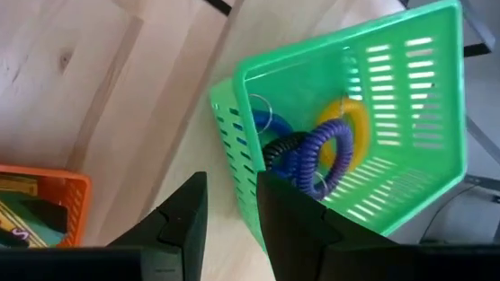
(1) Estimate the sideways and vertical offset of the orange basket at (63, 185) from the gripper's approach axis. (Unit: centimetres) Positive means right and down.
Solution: -13.8, 6.9
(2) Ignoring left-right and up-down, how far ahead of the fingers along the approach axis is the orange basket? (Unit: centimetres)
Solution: 12.5
